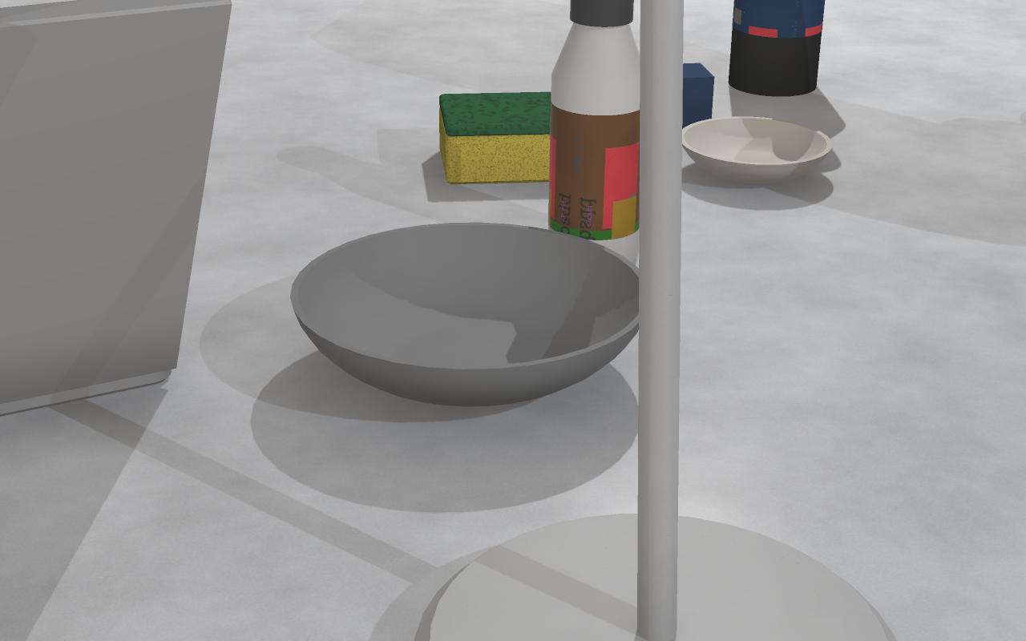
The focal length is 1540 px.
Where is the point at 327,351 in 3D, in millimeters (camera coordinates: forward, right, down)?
(607, -73, 12)

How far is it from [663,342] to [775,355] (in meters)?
0.248

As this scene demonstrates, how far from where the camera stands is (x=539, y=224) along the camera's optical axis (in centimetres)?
81.4

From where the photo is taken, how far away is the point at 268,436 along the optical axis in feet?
1.986

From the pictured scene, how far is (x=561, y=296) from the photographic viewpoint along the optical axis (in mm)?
695

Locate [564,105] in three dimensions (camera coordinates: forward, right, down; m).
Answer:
(0.734, 0.025, -0.103)

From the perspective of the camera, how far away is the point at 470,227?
0.713 m

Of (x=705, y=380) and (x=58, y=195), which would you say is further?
(x=705, y=380)

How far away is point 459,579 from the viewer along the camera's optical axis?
1.597 feet

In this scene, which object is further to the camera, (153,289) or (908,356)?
(908,356)

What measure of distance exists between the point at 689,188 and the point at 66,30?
1.537ft

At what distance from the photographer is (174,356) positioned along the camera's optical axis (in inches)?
24.99

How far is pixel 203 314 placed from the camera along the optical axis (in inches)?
27.85

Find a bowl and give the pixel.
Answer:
(469, 311)

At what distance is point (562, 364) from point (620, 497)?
0.057 meters

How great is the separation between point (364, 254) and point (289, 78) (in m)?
0.398

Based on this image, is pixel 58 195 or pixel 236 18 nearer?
pixel 58 195

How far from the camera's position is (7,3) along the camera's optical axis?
1242 mm
